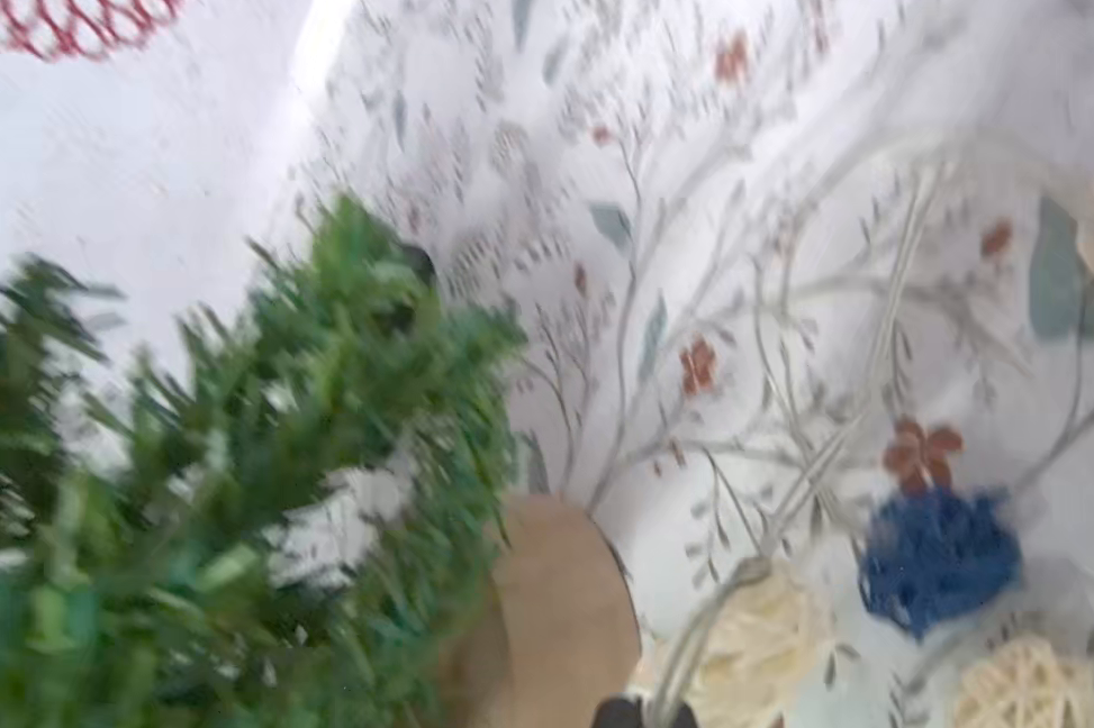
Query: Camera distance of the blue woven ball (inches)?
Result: 6.5in
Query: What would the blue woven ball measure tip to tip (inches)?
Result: 1.4in
